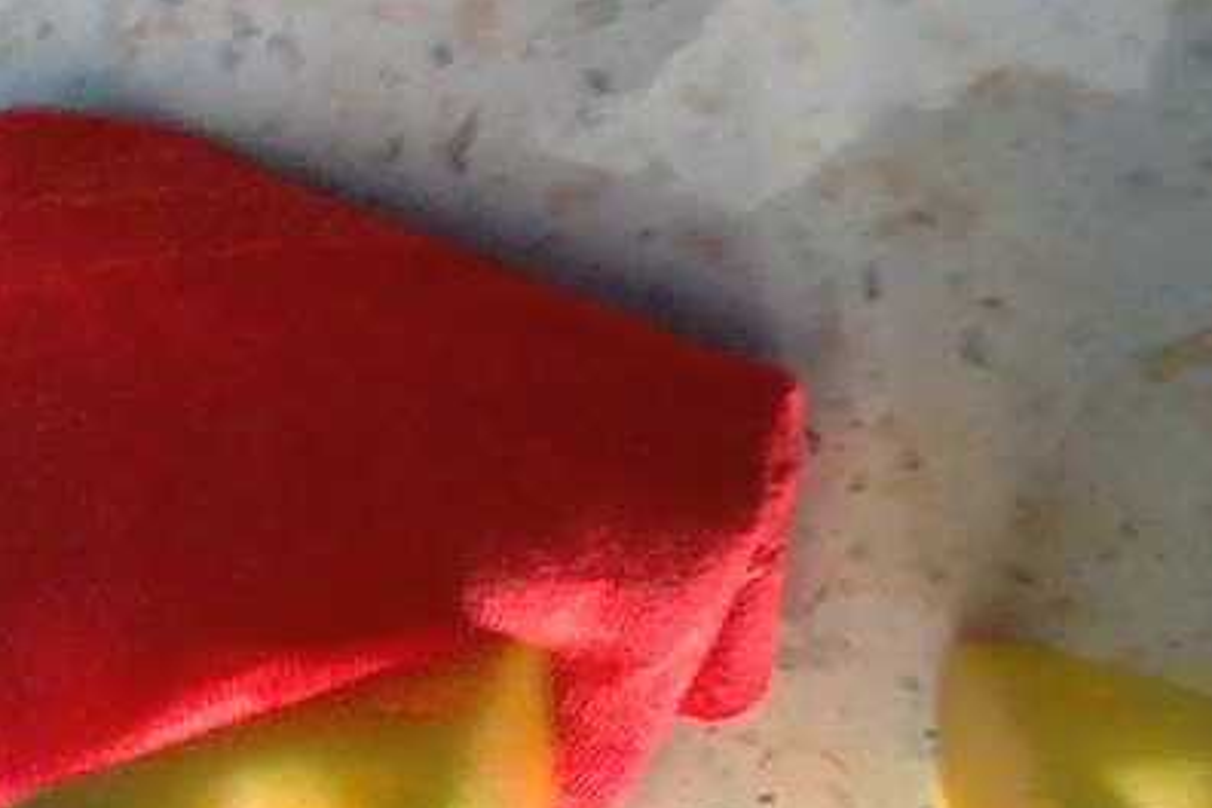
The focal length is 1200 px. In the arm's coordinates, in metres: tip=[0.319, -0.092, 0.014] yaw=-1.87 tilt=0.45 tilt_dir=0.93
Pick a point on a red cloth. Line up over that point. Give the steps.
Red cloth: at (142, 448)
Spot straight below the gripper: (751, 683)
Offset right in the image: about -0.047 m
Offset up in the image: about 0.018 m
Image right, in the arm's axes = (cos(yaw), sin(yaw)) = (cos(-1.87), sin(-1.87)) = (-0.295, -0.956)
Image up, in the arm's axes = (-sin(yaw), cos(yaw)) = (0.956, -0.295)
Move = offset right * image right + offset up * image up = -0.047 * (-0.295, -0.956) + 0.018 * (0.956, -0.295) = (0.031, 0.040) m
Target = tip + move = (0.319, -0.092) + (0.031, 0.040) = (0.350, -0.052) m
Distance to move = sqrt(0.031^2 + 0.040^2) = 0.051 m
Lined up before moving (within 0.02 m)? 0.051 >= 0.02, so no
